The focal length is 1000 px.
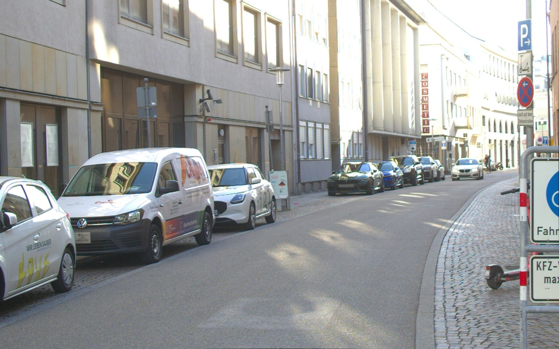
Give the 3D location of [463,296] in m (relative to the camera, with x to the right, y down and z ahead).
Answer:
(2.08, 1.39, 11.14)

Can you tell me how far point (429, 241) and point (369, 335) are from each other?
30.3ft

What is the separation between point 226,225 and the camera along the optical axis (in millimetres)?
21405

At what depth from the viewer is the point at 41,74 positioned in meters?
19.5

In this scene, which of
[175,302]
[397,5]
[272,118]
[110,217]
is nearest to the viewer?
[175,302]

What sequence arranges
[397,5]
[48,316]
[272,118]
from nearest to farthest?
[48,316]
[272,118]
[397,5]

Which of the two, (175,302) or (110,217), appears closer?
(175,302)

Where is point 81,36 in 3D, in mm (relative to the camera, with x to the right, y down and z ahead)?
(-4261, -2906, 21703)

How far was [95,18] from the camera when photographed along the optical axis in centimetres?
2250

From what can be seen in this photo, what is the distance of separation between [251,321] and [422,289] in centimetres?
288

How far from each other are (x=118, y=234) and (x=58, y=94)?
6697 mm

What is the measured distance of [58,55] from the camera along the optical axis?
2048 centimetres

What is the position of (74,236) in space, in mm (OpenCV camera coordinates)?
(-2507, 800, 12302)

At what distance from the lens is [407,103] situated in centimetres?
6853

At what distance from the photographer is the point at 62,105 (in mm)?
20767

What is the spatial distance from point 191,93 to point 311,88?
1409 cm

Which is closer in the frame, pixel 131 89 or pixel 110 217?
pixel 110 217

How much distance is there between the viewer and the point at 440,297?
434 inches

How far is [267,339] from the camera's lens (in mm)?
8571

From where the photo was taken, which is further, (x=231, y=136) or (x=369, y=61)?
(x=369, y=61)

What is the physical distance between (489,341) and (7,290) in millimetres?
4951

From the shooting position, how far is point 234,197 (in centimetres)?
2136

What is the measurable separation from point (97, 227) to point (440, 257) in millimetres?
5197
